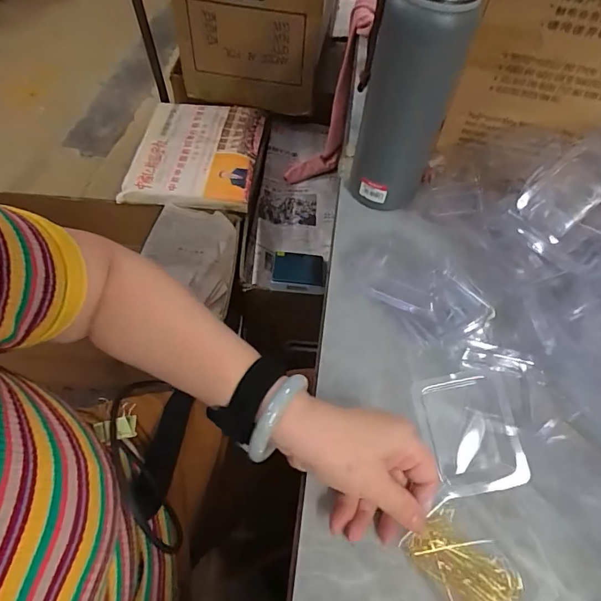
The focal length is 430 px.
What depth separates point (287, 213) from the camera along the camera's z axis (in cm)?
102.2

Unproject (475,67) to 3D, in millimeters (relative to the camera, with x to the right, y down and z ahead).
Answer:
(182, -242, 448)

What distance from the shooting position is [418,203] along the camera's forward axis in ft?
1.704

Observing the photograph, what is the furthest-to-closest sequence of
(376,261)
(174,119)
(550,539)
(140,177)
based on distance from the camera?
(174,119) → (140,177) → (376,261) → (550,539)

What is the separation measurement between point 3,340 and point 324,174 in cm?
92.3

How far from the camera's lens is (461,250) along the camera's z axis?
1.488 ft

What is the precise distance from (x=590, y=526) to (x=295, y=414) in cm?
25.1

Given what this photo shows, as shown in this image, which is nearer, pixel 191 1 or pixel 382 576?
pixel 382 576

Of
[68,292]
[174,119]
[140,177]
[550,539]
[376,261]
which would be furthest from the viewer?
[174,119]

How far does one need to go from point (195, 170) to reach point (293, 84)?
1.118 ft

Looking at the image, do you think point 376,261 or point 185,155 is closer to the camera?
point 376,261

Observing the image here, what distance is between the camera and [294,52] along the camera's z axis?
0.988m

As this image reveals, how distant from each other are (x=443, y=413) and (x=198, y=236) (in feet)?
2.545

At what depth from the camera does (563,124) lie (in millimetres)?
472

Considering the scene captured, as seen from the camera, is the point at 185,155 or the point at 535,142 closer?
the point at 535,142

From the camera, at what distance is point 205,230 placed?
100.1cm

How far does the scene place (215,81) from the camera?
109.0 cm

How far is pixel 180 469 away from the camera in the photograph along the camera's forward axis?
497mm

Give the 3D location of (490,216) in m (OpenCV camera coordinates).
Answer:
(0.199, -0.088, 0.451)

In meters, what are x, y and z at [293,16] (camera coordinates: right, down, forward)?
(-0.016, -0.601, 0.910)

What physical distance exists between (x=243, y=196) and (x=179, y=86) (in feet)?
1.743

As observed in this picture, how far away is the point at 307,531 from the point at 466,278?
0.927 feet

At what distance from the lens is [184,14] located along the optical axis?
97.9 centimetres
